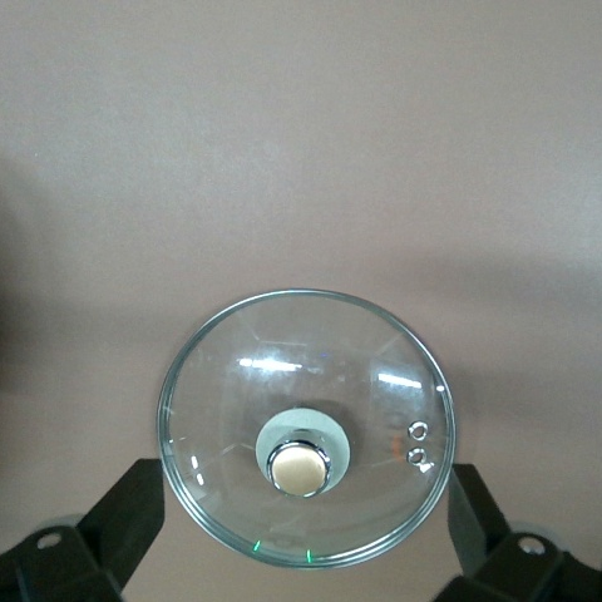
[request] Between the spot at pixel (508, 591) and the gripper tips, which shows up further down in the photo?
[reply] the spot at pixel (508, 591)
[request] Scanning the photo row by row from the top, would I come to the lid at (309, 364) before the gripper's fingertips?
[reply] yes
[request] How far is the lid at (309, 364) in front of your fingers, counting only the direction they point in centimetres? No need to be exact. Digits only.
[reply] 22
